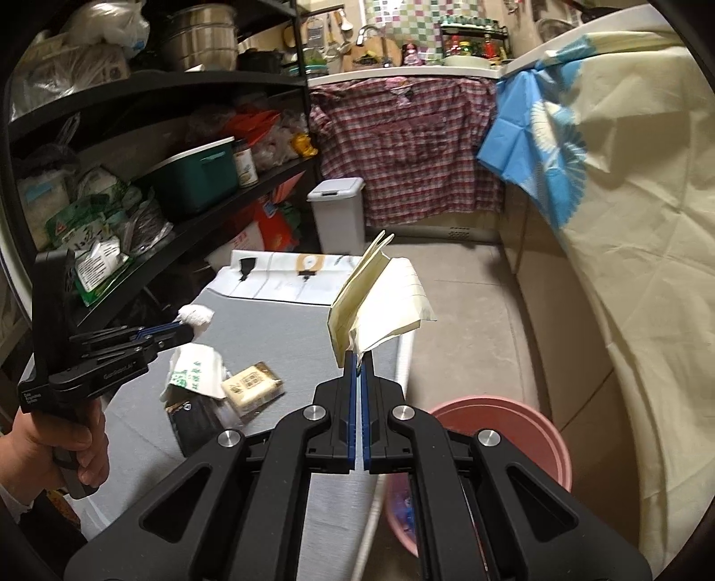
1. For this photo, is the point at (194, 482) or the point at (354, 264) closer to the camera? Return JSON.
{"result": "point at (194, 482)"}
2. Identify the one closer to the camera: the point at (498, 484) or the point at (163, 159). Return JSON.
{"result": "point at (498, 484)"}
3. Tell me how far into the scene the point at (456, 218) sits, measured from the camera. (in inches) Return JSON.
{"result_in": 46.1}
